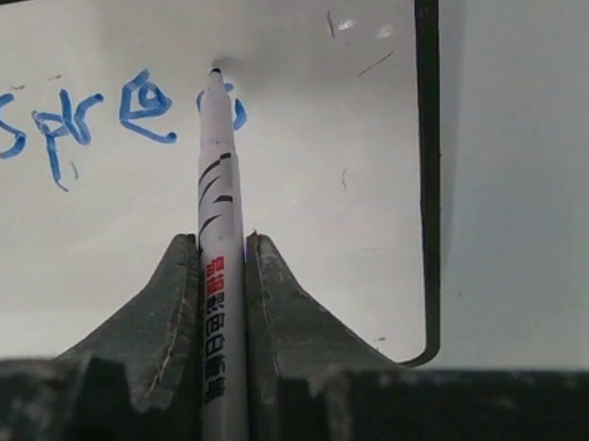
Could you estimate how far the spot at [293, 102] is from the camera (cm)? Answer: 18.0
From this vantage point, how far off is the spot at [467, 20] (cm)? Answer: 31.0
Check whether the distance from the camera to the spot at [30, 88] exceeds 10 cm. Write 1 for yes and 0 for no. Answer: 1
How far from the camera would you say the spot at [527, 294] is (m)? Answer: 0.310
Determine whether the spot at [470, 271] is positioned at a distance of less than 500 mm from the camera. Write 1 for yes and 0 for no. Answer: 1
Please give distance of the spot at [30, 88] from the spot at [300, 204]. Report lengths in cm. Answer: 9.2
